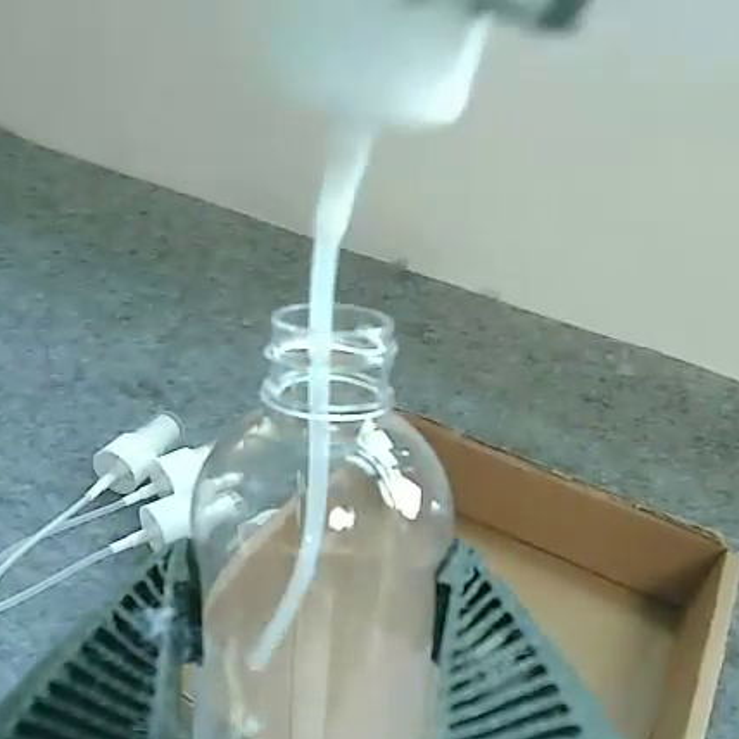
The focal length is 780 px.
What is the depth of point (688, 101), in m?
0.39
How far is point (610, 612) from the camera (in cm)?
30.9
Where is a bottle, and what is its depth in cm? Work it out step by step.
Position in the image: (309, 738)
Endpoints: (199, 567), (437, 567)
Size in the image = 437 - 199 = 238 px
Actual size ≈ 3.6 cm
Distance = focal length * actual size / size in the image = 780 * 3.6 / 238 = 11.8 cm
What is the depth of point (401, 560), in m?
0.12
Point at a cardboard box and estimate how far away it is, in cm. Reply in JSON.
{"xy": [627, 586], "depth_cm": 31.6}
